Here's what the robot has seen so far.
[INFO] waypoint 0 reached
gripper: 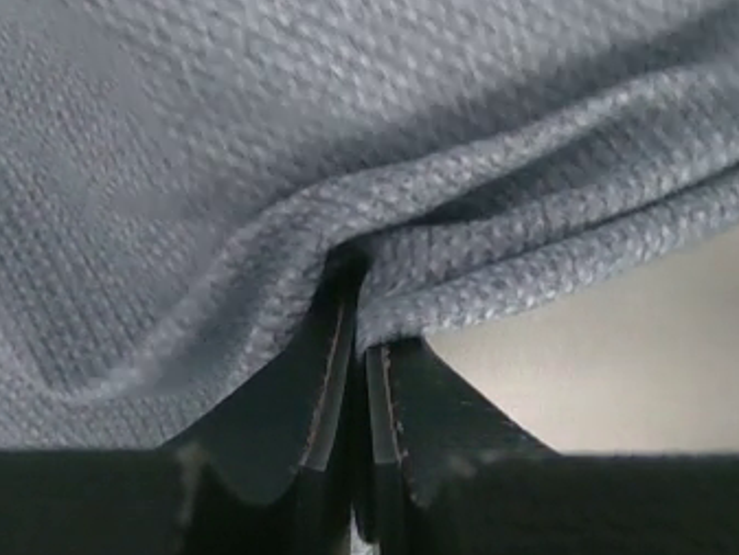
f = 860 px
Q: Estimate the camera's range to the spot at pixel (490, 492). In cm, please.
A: 3.5 centimetres
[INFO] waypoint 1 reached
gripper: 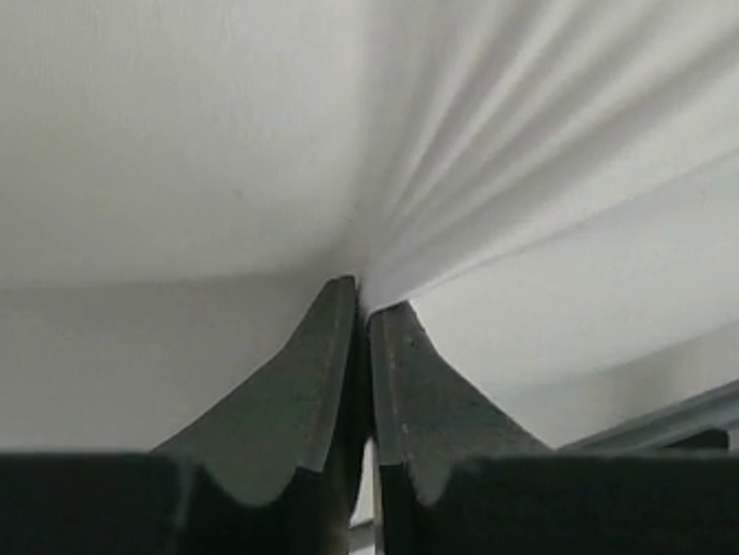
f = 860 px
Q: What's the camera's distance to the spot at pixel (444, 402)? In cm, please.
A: 9.3 centimetres
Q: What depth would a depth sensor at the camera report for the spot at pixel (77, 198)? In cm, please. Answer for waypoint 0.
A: 22.1 centimetres
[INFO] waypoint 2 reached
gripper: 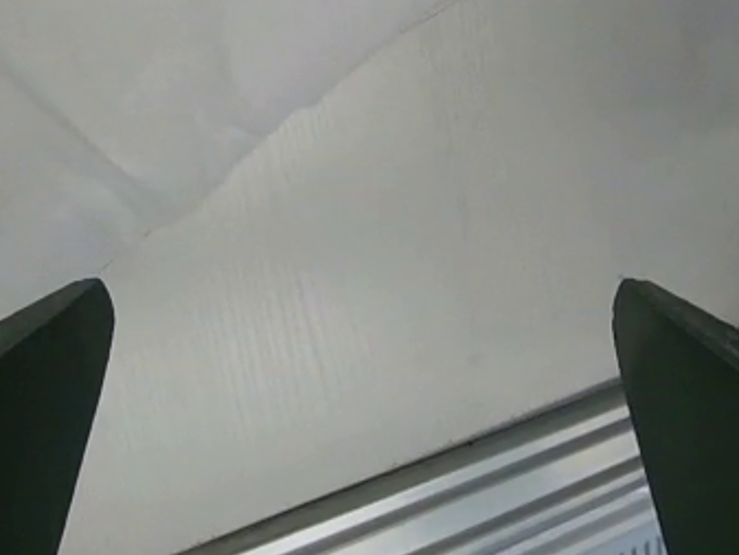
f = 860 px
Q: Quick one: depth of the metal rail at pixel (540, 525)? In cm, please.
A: 55.4 centimetres
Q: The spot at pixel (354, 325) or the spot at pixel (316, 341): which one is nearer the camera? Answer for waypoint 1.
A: the spot at pixel (316, 341)
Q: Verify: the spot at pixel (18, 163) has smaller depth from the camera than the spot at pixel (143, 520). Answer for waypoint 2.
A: yes
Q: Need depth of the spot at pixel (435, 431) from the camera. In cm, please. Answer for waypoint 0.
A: 8.5 centimetres
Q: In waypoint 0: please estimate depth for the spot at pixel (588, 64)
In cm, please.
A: 19.7 centimetres
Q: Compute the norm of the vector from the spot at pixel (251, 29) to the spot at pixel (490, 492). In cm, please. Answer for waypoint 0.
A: 15.8 centimetres
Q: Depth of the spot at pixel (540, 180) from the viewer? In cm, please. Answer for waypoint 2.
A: 50.4 centimetres
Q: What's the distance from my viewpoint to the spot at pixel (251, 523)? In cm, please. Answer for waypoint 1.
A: 4.6 centimetres
